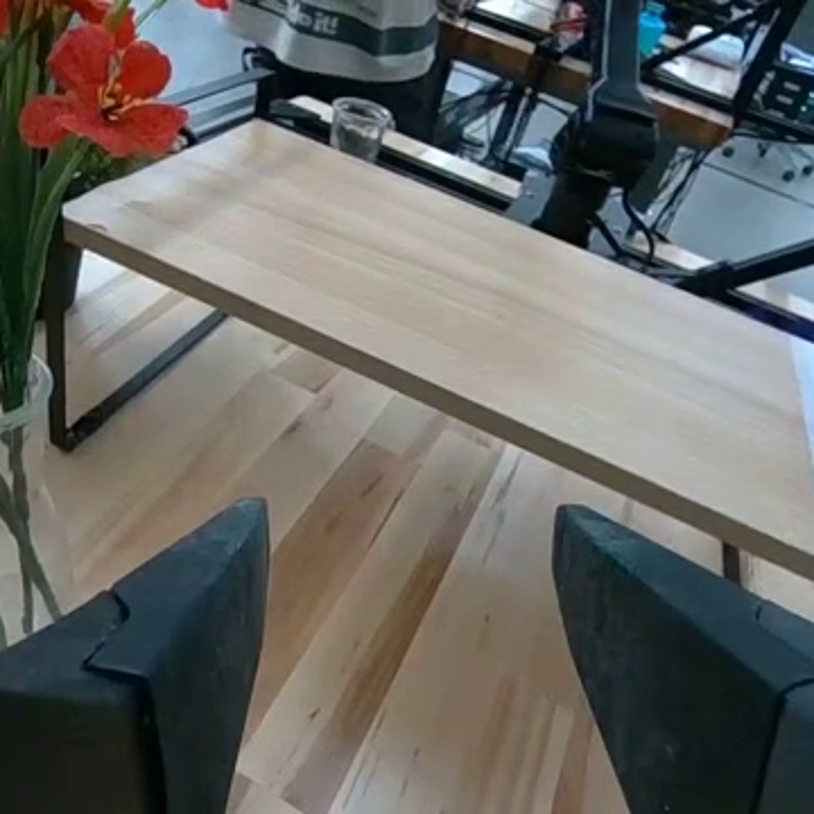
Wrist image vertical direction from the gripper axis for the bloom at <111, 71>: up
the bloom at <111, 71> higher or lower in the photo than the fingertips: higher
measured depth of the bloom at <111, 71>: 16.9 cm
